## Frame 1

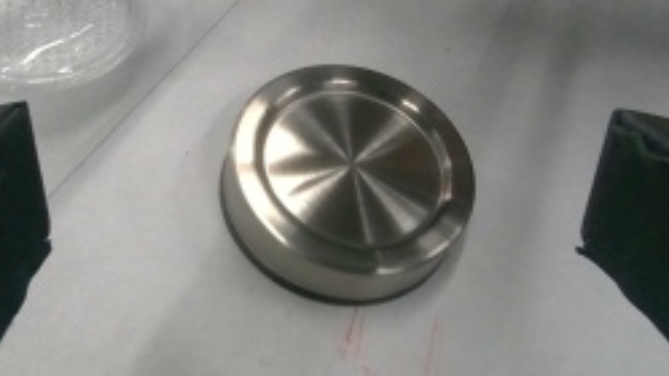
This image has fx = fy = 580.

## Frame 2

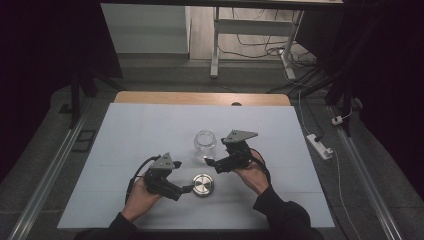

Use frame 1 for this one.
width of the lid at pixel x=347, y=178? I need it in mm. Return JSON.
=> {"answer_mm": 69}
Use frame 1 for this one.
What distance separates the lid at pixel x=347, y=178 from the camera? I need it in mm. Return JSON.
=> {"answer_mm": 160}
